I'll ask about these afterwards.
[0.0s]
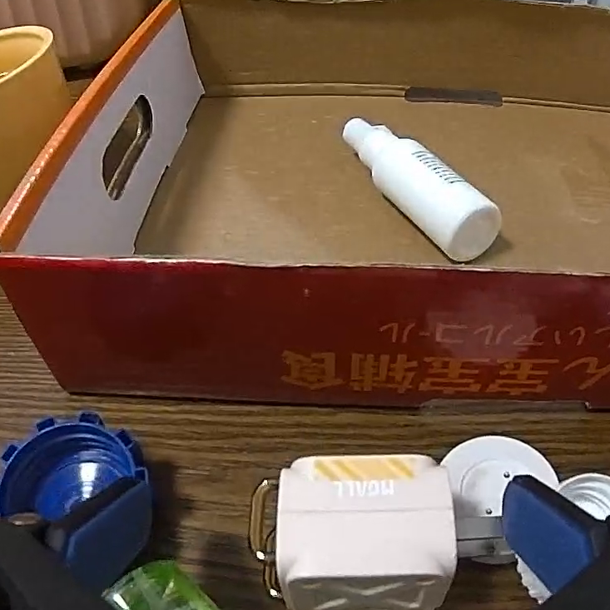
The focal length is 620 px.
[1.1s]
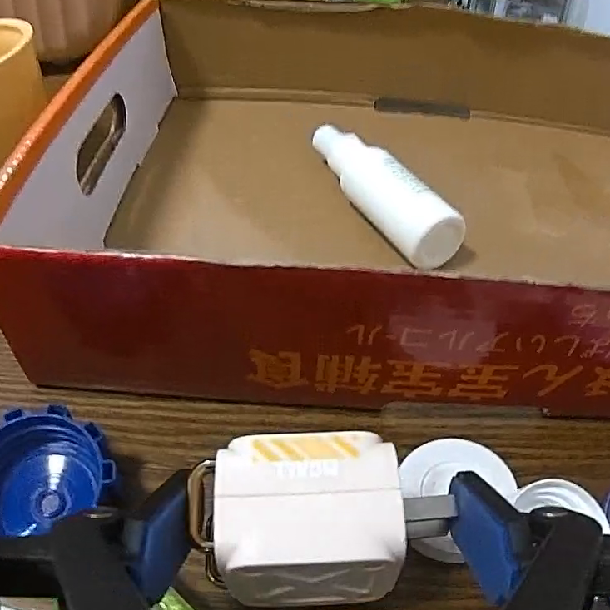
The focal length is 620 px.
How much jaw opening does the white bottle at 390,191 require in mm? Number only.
29
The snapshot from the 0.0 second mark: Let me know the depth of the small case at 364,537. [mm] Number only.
141
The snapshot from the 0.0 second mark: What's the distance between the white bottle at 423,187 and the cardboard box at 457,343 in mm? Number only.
96
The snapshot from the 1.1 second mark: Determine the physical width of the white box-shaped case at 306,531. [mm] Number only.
44
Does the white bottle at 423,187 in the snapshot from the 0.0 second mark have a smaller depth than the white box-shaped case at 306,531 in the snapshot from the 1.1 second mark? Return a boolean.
False
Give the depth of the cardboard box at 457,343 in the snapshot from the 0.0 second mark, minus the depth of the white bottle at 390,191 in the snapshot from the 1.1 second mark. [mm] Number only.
-82
